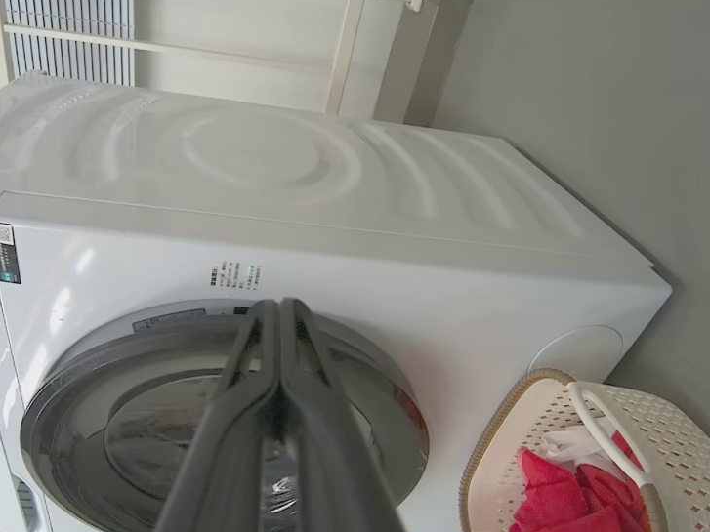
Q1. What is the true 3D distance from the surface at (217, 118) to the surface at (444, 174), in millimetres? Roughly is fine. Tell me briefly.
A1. 321 millimetres or so.

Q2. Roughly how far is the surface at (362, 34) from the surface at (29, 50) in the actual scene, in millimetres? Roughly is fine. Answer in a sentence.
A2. It's about 850 millimetres.

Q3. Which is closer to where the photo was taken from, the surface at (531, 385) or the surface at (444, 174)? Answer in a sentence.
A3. That would be the surface at (531, 385).

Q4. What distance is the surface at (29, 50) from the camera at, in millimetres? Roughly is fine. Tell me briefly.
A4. Estimated at 1055 millimetres.

